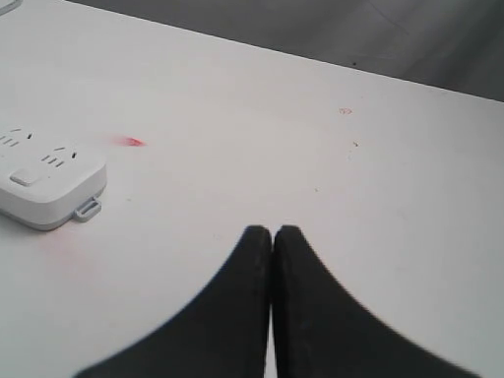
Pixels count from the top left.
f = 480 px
Measured sideways from the fingers, the position of the power strip located at column 42, row 180 is 15.4 cm to the left.
Counting only the direction the gripper points, the power strip located at column 42, row 180 is ahead of the jaw tips by 21.1 cm.
